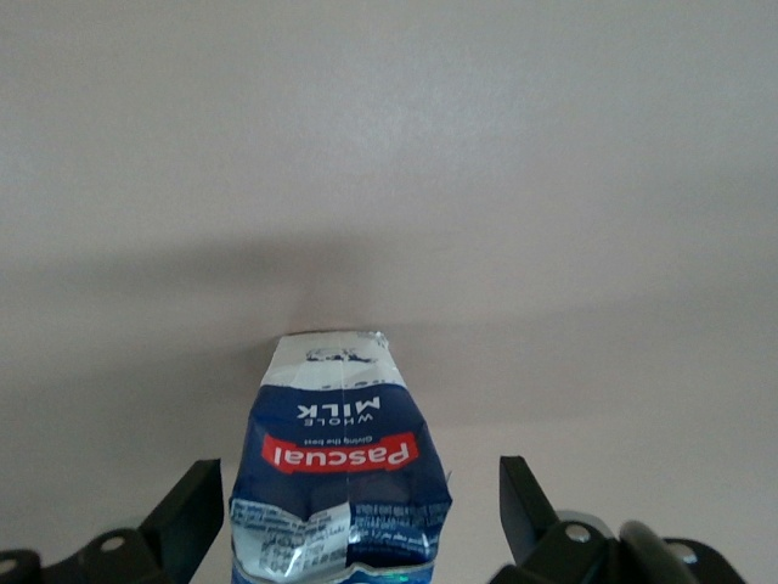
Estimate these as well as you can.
Looking at this frame, how far are the fingertips from the milk @ (340,481)?

1.7 cm.

